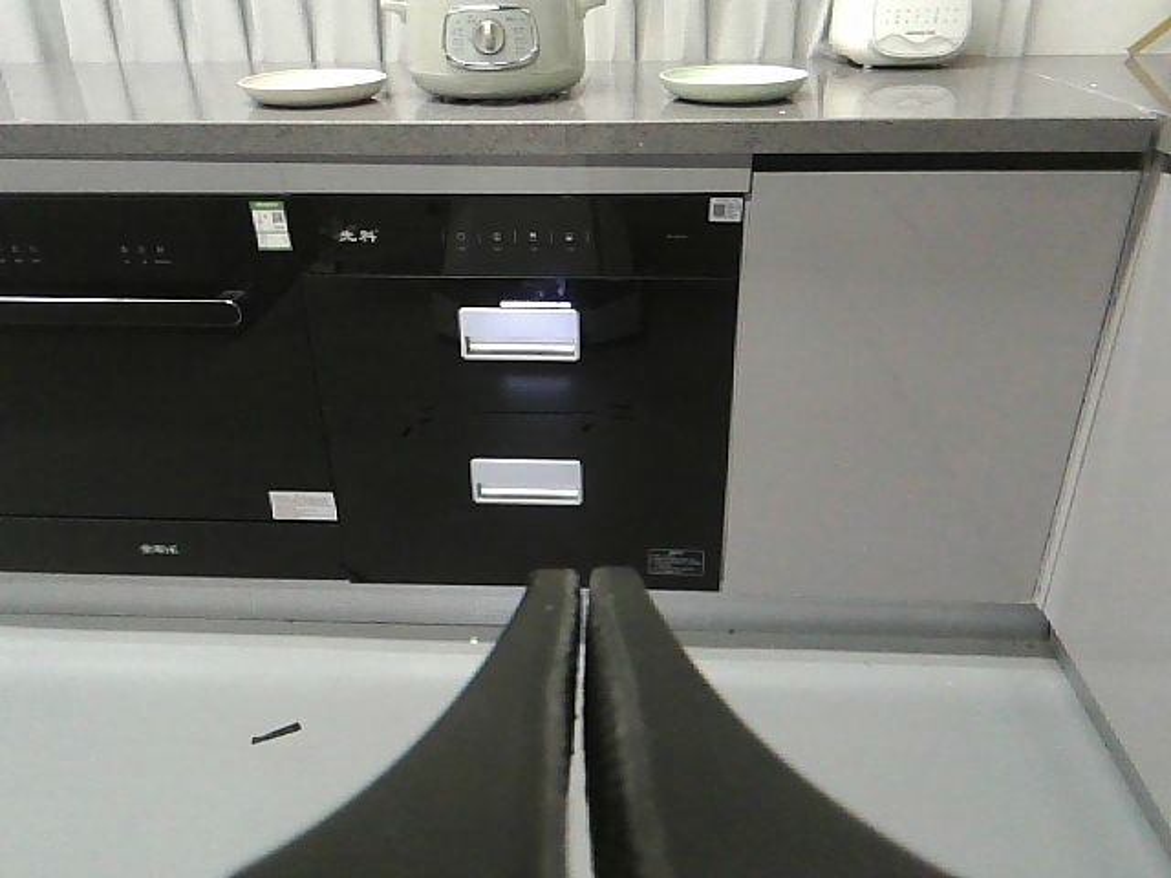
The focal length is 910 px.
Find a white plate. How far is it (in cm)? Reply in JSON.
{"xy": [778, 86], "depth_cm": 114.3}
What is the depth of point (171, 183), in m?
1.163
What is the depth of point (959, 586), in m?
1.374
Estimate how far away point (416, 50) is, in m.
1.202
